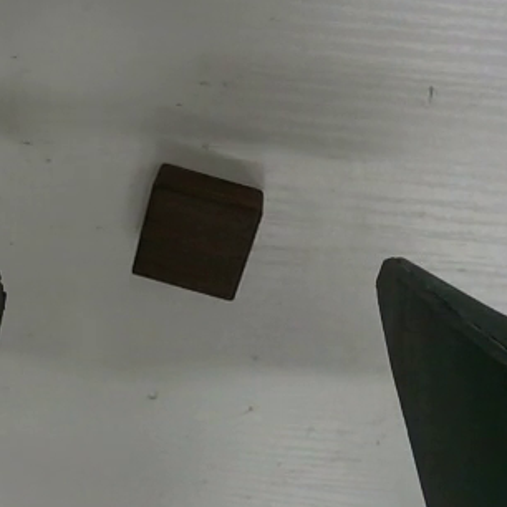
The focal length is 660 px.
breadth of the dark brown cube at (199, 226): 29 mm
